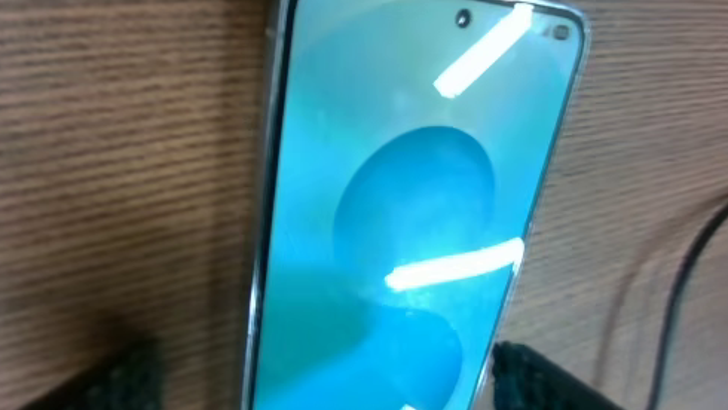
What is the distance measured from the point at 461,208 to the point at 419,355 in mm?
39

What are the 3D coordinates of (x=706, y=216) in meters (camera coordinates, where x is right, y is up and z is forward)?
(0.127, -0.004, 0.185)

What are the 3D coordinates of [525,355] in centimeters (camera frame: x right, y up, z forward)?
(3.0, -2.8, 9.2)

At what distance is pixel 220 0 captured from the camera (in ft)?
0.25

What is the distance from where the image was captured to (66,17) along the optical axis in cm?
6.8

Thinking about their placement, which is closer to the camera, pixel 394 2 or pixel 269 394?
pixel 394 2

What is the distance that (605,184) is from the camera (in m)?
0.15

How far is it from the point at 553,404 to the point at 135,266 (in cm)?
7.6

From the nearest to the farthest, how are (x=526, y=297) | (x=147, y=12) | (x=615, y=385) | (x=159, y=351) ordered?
1. (x=147, y=12)
2. (x=159, y=351)
3. (x=526, y=297)
4. (x=615, y=385)

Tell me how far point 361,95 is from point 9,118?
0.06 m

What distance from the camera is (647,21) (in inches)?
5.08

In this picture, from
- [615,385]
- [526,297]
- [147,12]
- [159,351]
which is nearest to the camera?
[147,12]

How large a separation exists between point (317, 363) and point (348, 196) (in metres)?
0.04

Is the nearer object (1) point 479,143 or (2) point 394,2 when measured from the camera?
(2) point 394,2

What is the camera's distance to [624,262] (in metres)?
0.17

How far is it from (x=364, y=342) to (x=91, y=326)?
0.06 metres

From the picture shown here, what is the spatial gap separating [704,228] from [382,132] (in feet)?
0.52

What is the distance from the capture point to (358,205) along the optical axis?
96mm

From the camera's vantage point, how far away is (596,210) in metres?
0.15

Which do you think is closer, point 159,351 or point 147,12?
point 147,12

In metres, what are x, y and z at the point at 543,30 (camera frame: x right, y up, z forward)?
(0.036, 0.036, 0.100)

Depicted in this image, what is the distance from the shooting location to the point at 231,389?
10.9 centimetres

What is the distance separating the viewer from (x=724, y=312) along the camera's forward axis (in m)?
0.23
